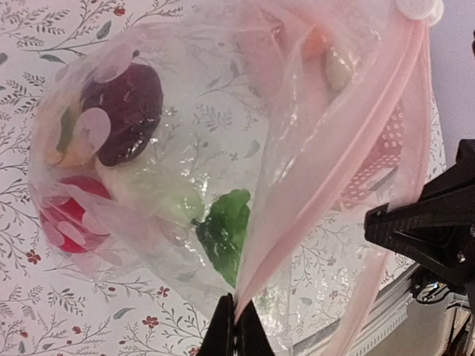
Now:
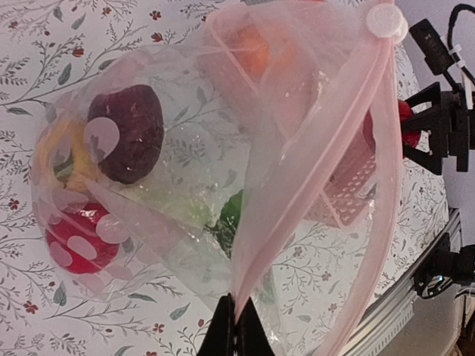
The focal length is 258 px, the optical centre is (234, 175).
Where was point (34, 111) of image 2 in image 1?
[68, 60]
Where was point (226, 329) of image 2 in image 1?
on the gripper
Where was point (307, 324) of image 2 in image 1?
[308, 308]
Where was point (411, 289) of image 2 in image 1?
[408, 291]
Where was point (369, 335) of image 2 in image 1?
[364, 329]
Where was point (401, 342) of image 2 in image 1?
[392, 343]
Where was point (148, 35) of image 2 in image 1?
[189, 6]
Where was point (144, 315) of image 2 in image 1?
[150, 277]
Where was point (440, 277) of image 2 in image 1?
[435, 285]
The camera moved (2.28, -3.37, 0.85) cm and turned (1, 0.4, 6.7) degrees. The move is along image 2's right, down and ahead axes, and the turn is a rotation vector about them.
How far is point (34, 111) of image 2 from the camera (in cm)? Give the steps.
In image 1: (68, 60)
Lens distortion: too large to triangulate
Depth: about 23.8 cm
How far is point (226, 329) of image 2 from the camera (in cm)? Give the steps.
In image 1: it moves with the camera, so can't triangulate
Depth: about 6.9 cm
